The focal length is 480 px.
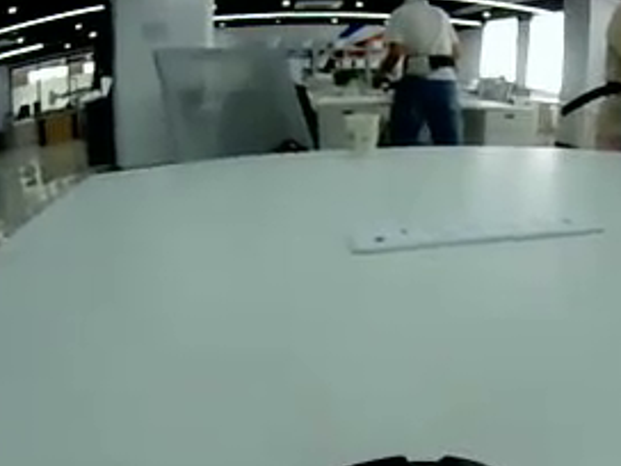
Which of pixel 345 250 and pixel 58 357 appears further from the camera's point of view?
pixel 345 250

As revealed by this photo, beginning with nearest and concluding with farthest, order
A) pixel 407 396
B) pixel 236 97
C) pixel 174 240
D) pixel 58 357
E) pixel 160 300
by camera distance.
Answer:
pixel 407 396 < pixel 58 357 < pixel 160 300 < pixel 174 240 < pixel 236 97

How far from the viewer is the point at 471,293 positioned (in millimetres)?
362

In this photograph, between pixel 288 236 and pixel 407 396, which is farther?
pixel 288 236

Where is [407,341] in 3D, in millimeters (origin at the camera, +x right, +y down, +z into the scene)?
(61, 70, 300)

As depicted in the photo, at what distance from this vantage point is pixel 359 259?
0.44 m

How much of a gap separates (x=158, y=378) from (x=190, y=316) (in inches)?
3.12

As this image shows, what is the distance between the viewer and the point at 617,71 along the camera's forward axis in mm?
1259

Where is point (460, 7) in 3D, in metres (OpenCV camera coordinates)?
(1.707, -2.860, 5.382)

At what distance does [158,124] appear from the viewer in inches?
190.56

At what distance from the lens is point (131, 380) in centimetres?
27.7

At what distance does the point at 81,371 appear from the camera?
0.29m

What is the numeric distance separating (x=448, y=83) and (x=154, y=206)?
2372mm

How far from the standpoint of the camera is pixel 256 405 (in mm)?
250

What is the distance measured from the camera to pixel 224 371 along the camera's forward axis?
0.28 metres

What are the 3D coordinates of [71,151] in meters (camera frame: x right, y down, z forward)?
(-2.707, -0.926, 4.893)

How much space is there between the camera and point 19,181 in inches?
166.50

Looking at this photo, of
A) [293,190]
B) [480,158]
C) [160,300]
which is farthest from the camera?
[480,158]

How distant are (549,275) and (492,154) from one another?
67.8cm

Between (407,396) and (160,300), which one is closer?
(407,396)

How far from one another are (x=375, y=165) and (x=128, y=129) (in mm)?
4486

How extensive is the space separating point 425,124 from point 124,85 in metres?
3.37

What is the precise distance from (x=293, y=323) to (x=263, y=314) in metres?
0.03
